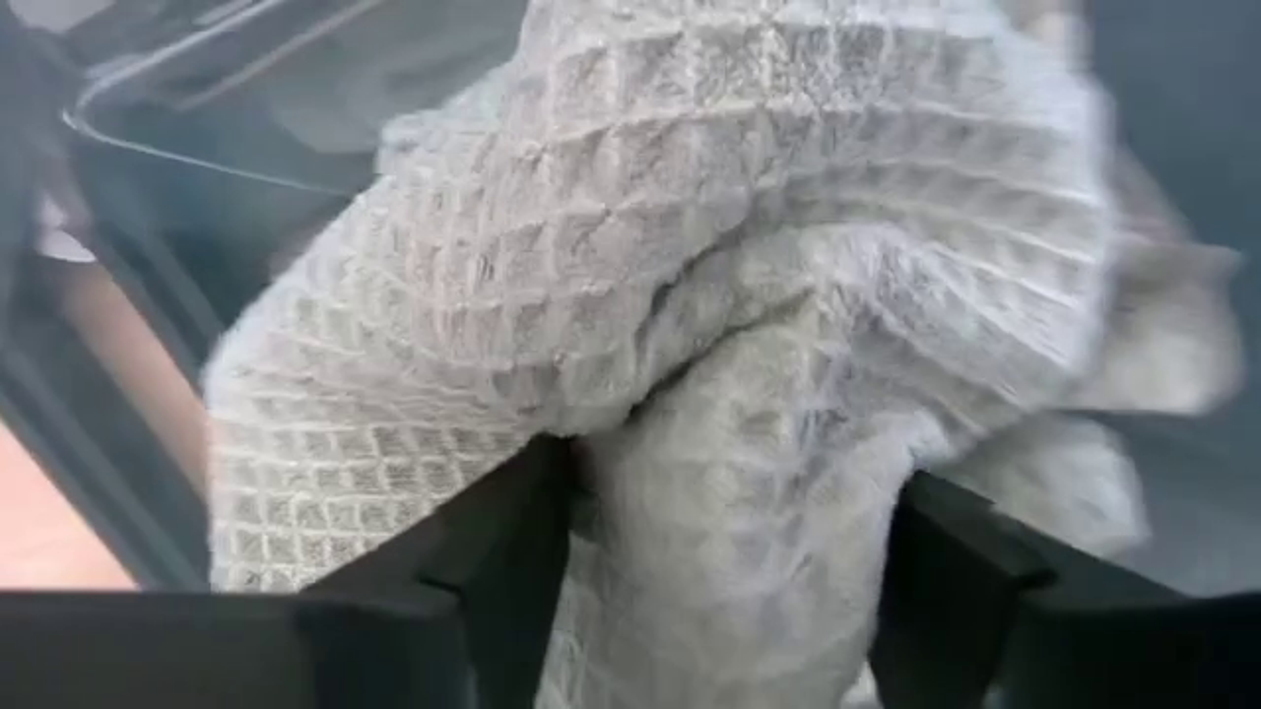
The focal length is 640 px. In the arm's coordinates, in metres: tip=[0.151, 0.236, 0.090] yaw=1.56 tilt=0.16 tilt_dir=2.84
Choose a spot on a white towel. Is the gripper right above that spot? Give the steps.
White towel: at (710, 296)
Where the gripper would land: (694, 472)
Gap right in the image ≈ -0.003 m
Gap up in the image ≈ 0.033 m
Image right, in the arm's axes = (cos(yaw), sin(yaw)) = (cos(1.56), sin(1.56)) = (0.011, 1.000)
Image up, in the arm's axes = (-sin(yaw), cos(yaw)) = (-1.000, 0.011)
Move = gap right * image right + gap up * image up = -0.003 * (0.011, 1.000) + 0.033 * (-1.000, 0.011) = (-0.033, -0.003) m
Goal = tip + move = (0.151, 0.236) + (-0.033, -0.003) = (0.118, 0.233) m
Distance to move = sqrt((-0.033)^2 + (-0.003)^2) = 0.033 m
Lined up (within 0.02 m)? 0.033 >= 0.02, so no
